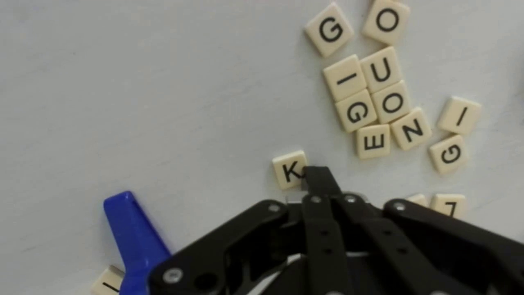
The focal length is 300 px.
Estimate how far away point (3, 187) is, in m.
0.164
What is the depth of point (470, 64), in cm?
16.4
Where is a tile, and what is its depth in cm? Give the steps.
Position in the image: (330, 32)
Endpoints: (313, 42), (346, 17)
Size in pixels = sqrt((346 - 313)**2 + (42 - 17)**2) = 41 px
True size ~ 2.0 cm
Depth = focal length * true size / size in pixels = 300 * 2.0 / 41 = 14.6 cm
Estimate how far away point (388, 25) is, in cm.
15.2
